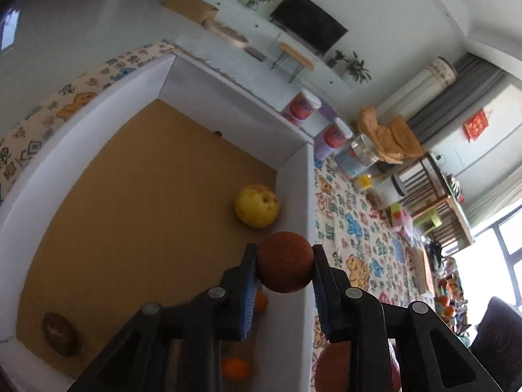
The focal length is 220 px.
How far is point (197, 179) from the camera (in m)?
0.32
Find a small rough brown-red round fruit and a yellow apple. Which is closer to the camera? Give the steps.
Small rough brown-red round fruit: pixel (285, 261), depth ~ 10.5 cm
Yellow apple: pixel (257, 206), depth ~ 30.9 cm
Depths: 10.5 < 30.9
Answer: small rough brown-red round fruit
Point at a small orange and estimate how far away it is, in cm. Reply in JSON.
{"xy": [235, 368], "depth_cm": 18.9}
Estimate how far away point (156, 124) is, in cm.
31.2
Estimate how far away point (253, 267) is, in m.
0.10
